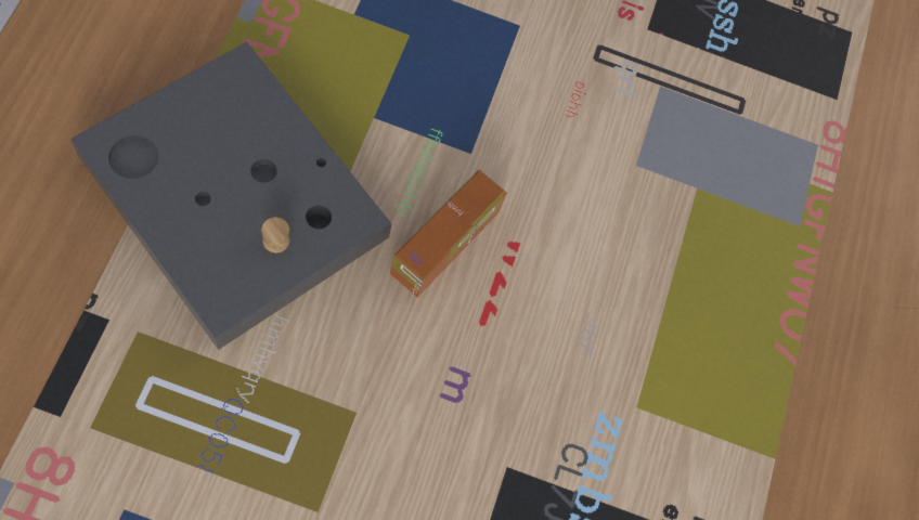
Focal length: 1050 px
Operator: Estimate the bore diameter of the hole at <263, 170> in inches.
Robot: 0.4
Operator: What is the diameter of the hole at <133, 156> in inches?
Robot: 0.8
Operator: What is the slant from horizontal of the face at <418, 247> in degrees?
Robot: 0
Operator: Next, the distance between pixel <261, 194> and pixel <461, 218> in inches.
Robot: 3.3
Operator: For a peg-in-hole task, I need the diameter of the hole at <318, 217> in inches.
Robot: 0.4
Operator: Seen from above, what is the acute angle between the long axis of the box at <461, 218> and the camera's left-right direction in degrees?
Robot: 49
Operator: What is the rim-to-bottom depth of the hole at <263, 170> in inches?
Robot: 0.2
